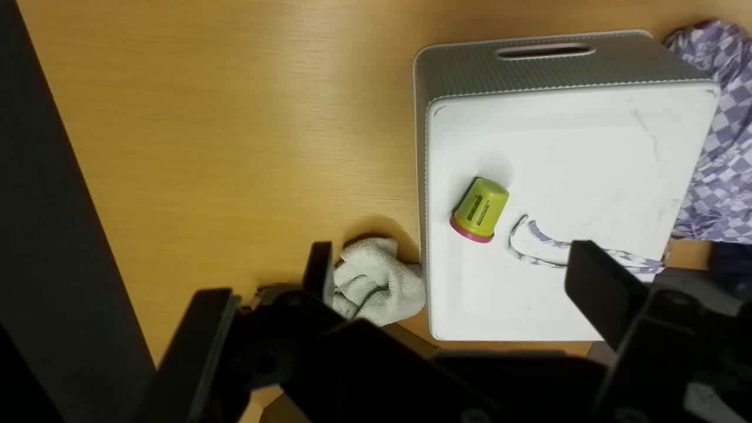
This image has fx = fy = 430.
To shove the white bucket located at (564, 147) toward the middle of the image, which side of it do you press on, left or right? Right
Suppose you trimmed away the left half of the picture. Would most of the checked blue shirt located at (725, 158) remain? Yes
